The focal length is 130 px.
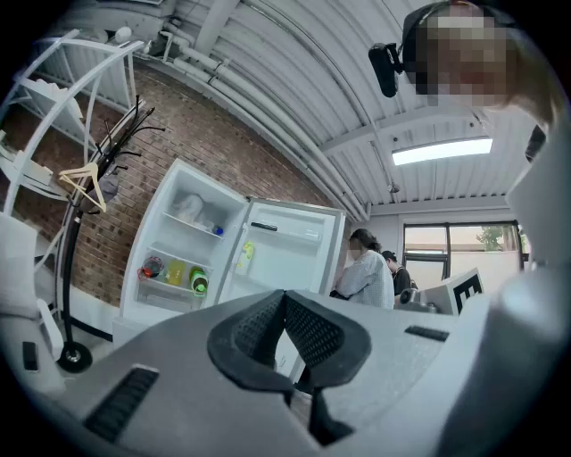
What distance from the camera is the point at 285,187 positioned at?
1.729 metres

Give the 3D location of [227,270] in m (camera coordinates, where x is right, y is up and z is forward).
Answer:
(-0.291, -0.220, 0.625)

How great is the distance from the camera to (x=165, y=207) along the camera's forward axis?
2.077ft

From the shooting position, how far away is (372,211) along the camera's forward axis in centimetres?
264.6

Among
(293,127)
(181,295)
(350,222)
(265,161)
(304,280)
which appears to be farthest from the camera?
(350,222)

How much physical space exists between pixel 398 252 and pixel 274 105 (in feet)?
10.025

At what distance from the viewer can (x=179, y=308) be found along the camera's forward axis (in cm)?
59.6

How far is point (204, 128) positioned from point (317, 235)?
1.473 m

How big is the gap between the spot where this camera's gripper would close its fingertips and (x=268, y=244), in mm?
496

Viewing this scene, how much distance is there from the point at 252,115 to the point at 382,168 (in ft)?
6.425

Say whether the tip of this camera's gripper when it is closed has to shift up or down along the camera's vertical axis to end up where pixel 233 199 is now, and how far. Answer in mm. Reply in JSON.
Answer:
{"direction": "up", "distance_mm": 212}

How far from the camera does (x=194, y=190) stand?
0.738 m

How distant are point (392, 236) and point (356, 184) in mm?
1317

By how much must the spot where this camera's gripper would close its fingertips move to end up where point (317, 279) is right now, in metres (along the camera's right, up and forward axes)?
(0.118, -0.157, 0.398)

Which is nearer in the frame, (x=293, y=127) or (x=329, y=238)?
(x=329, y=238)

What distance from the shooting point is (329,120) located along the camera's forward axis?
4.454ft

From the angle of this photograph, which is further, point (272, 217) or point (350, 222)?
point (350, 222)

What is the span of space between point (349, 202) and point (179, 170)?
239.9 cm

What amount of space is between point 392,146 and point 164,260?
2575 mm

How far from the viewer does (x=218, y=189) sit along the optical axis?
675 mm

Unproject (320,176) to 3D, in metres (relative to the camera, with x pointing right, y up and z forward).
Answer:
(0.517, 0.741, 1.869)

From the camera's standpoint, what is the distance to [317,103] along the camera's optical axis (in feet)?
3.964

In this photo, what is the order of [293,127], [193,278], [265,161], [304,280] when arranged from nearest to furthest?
[304,280], [193,278], [293,127], [265,161]

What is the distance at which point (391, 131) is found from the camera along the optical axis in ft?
3.453

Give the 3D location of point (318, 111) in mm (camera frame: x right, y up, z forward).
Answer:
(398, 1376, 1287)

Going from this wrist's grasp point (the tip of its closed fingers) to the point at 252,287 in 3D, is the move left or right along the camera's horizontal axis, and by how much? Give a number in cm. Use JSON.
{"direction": "left", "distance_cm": 15.6}

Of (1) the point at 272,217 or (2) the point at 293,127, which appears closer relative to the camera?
(1) the point at 272,217
